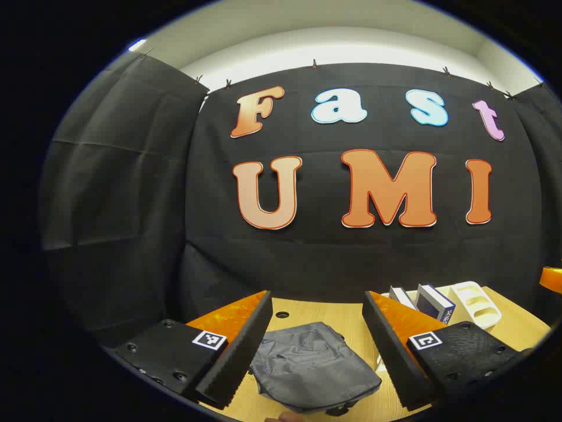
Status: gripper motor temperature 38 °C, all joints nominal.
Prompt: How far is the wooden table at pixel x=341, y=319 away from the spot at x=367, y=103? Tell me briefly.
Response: Estimated: 0.983 m.

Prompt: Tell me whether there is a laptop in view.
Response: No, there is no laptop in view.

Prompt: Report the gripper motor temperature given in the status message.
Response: 38 °C

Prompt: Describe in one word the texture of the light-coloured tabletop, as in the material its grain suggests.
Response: Woody

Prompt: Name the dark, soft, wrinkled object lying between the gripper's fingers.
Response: A dark fabric bag or pouch

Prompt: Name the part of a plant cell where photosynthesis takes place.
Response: The chloroplast

